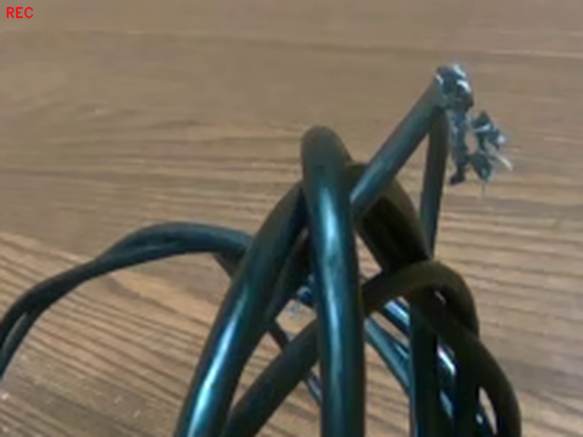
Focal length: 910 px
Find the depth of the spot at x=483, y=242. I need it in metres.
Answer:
0.383 m
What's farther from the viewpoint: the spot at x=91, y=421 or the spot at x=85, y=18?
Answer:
the spot at x=85, y=18
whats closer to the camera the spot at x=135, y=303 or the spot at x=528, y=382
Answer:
the spot at x=528, y=382
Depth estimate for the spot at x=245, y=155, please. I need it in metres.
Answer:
0.478 m
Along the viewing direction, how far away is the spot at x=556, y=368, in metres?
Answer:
0.323 m
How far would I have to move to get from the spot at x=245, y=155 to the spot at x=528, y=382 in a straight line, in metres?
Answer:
0.210 m
